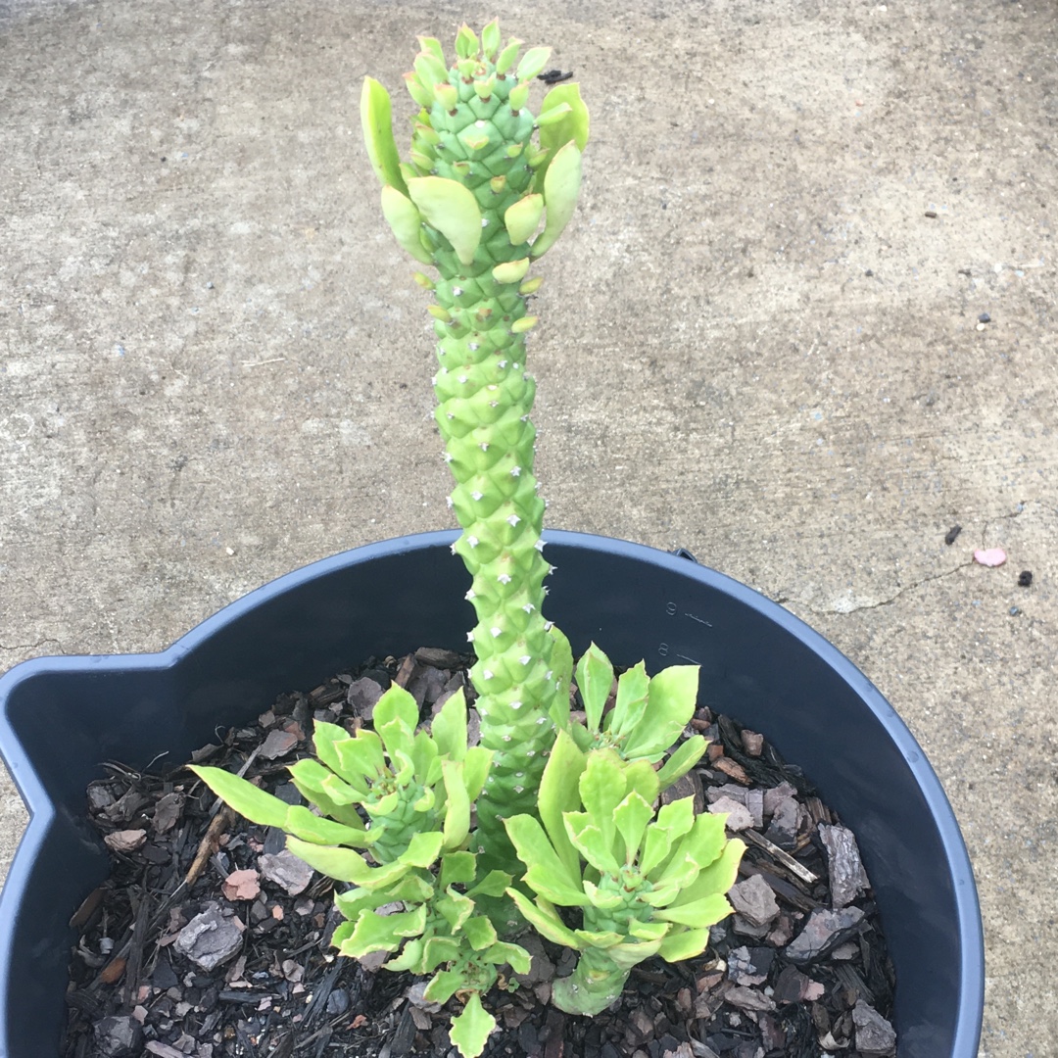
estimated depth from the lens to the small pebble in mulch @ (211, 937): 21.4 inches
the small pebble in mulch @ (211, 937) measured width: 0.8 inches
